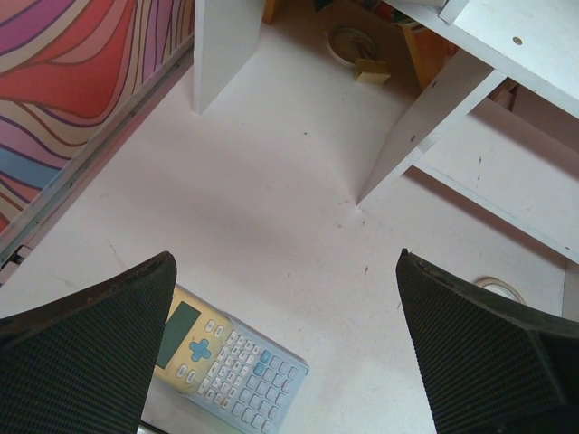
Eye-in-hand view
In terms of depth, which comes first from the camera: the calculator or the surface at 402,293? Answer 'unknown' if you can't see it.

surface at 402,293

